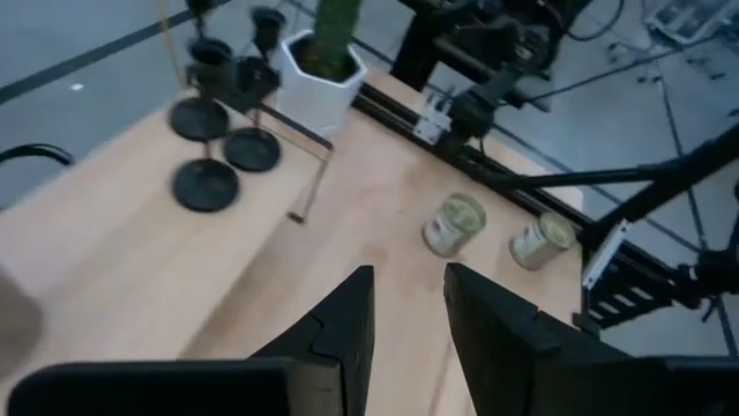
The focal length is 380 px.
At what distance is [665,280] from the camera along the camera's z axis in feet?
2.664

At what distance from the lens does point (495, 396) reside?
73mm

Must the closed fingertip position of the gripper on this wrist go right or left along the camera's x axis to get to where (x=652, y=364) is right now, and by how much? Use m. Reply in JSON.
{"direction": "right", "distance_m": 0.017}

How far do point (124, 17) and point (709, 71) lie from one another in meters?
5.401

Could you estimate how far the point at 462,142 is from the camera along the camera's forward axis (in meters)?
0.782

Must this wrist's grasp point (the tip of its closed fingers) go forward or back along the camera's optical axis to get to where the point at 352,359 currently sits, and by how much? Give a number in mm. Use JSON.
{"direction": "back", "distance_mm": 41}

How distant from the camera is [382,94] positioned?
0.830 meters

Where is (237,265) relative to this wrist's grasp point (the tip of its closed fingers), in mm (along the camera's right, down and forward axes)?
(-140, 32, 249)

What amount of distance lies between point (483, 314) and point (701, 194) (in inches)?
157.98

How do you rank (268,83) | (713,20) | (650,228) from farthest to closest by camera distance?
(713,20)
(650,228)
(268,83)

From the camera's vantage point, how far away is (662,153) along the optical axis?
3208 mm

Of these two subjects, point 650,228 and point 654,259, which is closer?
point 654,259

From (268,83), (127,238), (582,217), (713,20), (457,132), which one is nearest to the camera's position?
(127,238)

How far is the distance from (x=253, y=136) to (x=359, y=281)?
382mm

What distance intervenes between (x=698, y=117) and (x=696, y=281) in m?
3.968

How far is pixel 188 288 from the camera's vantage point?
0.330 m

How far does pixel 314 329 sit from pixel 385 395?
46.7cm

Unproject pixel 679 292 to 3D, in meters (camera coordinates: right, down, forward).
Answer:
(0.666, 0.175, 0.802)

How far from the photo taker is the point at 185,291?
327 mm

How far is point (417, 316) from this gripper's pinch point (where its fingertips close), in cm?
47.9

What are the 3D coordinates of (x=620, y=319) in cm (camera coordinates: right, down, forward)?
(59.1, 25.5, 88.1)

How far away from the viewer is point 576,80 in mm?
3416

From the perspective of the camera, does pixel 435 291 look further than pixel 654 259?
No

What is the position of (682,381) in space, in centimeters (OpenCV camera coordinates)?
(2.9, 1.6, 3.5)

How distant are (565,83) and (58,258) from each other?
3.751m

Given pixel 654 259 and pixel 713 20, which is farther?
pixel 713 20

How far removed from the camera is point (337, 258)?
57.3cm
